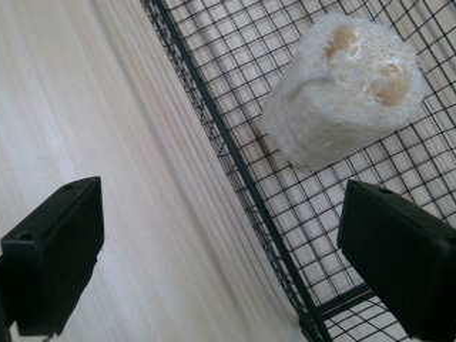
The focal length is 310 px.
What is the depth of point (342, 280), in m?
0.205
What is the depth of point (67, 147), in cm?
22.1
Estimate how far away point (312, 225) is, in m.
0.210
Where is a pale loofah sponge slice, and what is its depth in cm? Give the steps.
Pixel: (345, 96)
Endpoints: (311, 30), (368, 144)
Span in pixels = √((368 − 311)² + (144 − 30)²) = 127 px
Actual span ≈ 5.9 cm
Depth = focal length × actual span ÷ span in pixels = 310 × 5.9 ÷ 127 = 14.4 cm
